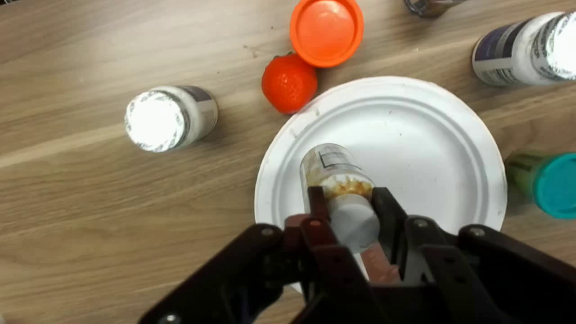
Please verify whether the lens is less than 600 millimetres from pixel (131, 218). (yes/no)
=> Yes
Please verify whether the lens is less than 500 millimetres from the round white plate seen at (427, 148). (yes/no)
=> Yes
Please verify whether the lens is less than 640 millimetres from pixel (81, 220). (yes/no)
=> Yes
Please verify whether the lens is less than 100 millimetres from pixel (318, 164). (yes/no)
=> No
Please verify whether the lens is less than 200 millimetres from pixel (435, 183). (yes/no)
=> No
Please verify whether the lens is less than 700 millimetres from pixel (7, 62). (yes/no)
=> Yes
